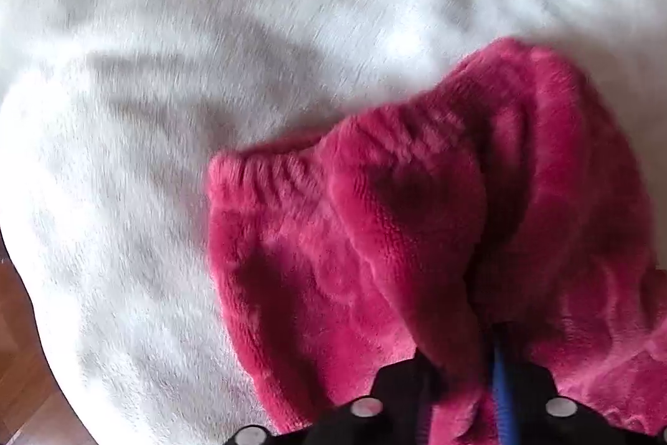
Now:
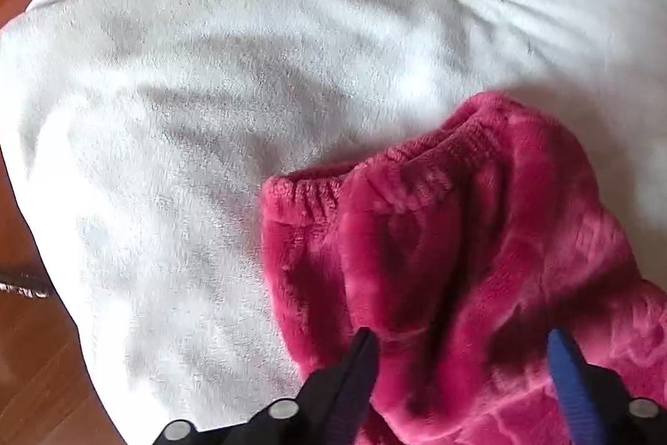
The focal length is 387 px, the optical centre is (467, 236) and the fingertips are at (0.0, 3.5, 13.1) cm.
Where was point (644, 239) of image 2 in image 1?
out of view
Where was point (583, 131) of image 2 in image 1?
[609, 95]
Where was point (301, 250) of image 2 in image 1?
[253, 243]
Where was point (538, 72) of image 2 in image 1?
[555, 30]
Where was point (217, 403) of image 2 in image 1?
[168, 411]
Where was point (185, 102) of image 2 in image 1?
[133, 69]
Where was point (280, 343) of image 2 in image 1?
[231, 350]
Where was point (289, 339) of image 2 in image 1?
[240, 347]
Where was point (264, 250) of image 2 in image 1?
[210, 243]
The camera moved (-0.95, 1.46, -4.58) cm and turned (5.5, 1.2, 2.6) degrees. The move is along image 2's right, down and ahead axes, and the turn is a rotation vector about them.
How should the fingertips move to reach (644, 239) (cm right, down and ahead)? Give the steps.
Same point in image 1: out of view, so can't triangulate
Depth ≈ 32.9 cm
Right of the camera ≈ 16.2 cm
Down from the camera ≈ 0.3 cm
From the fingertips = (right, down, depth) − fingertips = (16.2, 0.3, 32.9) − (0.0, 3.5, 13.1) = (16.2, -3.2, 19.8) cm
Between the fingers? no
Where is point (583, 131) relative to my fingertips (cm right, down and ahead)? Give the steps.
Same point in image 1: (609, 95)
Lens distortion: too large to triangulate
Depth ≈ 32.0 cm
Right of the camera ≈ 10.2 cm
Down from the camera ≈ -9.1 cm
From the fingertips = (right, down, depth) − fingertips = (10.2, -9.1, 32.0) − (0.0, 3.5, 13.1) = (10.2, -12.6, 18.9) cm
Between the fingers? no
